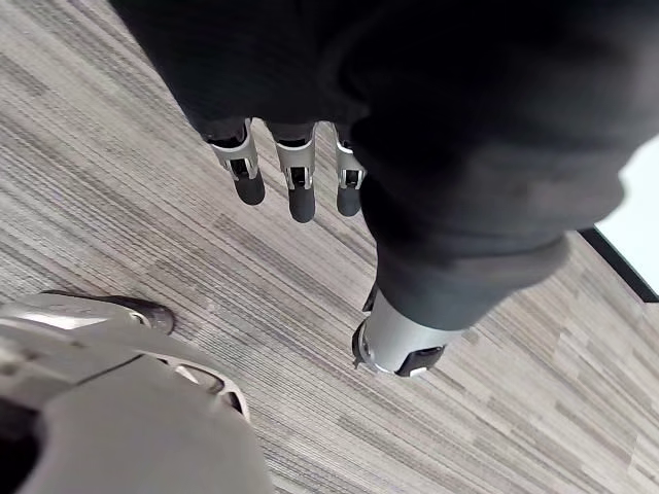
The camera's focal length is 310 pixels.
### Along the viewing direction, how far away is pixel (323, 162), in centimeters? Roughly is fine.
60cm

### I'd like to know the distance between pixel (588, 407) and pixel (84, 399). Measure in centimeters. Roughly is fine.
115cm

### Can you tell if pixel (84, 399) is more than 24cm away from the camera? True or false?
false

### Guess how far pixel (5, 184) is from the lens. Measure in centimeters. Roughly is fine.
43cm

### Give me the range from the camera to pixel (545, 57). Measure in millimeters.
44mm

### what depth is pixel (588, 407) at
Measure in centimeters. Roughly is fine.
87cm

